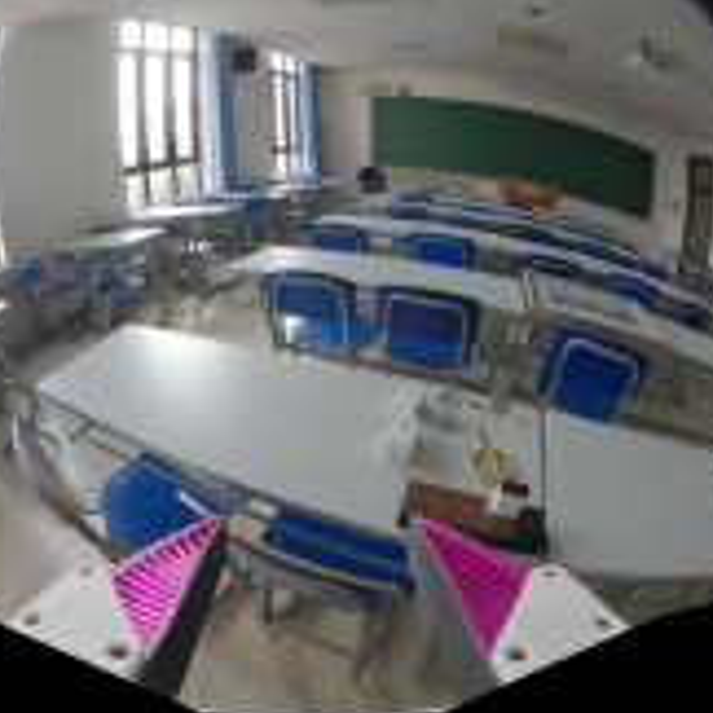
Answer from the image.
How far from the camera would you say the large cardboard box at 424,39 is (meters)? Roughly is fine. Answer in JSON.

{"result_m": null}

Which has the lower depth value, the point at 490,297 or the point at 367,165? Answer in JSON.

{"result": "point at 490,297"}

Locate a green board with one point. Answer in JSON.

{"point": [499, 143]}

